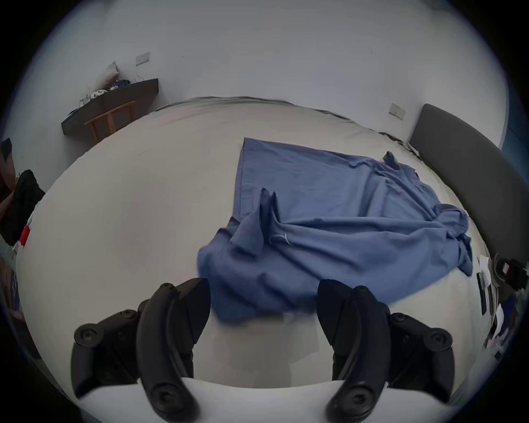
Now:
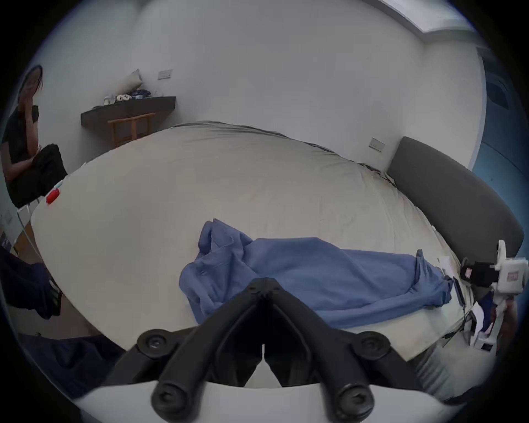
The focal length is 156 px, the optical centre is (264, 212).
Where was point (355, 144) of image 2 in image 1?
[373, 111]
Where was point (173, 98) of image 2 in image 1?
[155, 81]
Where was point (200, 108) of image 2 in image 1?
[186, 86]
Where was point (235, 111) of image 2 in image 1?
[227, 81]
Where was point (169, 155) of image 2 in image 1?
[133, 149]
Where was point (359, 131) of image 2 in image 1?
[377, 95]
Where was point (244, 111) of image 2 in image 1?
[238, 80]
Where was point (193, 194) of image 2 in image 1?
[144, 215]
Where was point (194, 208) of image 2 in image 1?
[141, 250]
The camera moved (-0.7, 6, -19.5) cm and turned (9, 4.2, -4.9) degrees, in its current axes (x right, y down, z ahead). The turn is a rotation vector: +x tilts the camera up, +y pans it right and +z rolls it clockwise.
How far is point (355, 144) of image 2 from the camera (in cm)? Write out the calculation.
Match in image 1: (373, 111)
Lens distortion: too large to triangulate
Depth ≈ 124.2 cm
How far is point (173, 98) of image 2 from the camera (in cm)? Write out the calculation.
Match in image 1: (155, 81)
Lens distortion: too large to triangulate
Depth ≈ 107.4 cm
